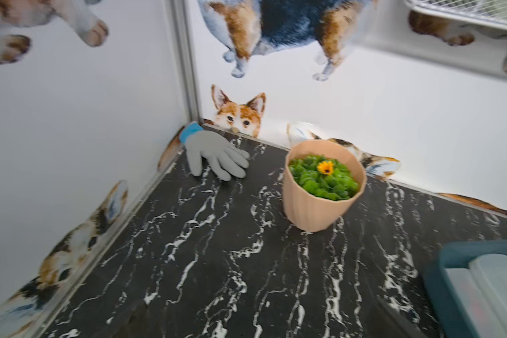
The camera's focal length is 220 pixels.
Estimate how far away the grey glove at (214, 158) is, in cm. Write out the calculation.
True size ≈ 16.5 cm
Edge pixels: (184, 143), (245, 174)
Size in the image = √((245 − 184)² + (174 − 143)²) = 68 px
Depth = focal length × true size ÷ size in the image = 220 × 16.5 ÷ 68 = 53.4 cm
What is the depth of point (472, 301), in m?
0.361
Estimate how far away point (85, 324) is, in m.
0.319
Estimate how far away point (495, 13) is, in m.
0.232
